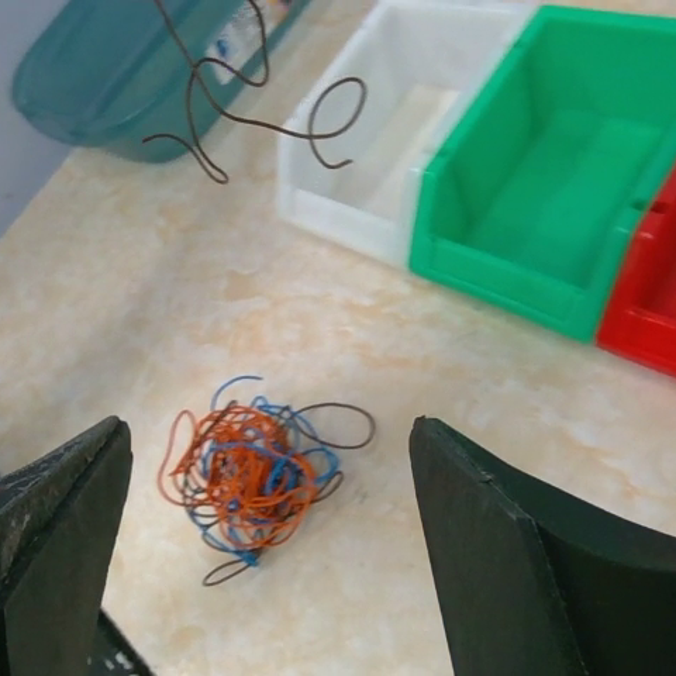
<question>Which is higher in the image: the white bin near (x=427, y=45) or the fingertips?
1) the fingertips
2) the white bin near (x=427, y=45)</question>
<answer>2</answer>
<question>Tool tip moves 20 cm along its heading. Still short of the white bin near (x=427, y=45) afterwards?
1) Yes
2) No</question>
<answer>1</answer>
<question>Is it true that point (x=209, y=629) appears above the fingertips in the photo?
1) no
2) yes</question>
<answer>1</answer>
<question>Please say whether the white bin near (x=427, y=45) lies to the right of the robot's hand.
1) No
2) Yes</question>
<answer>2</answer>
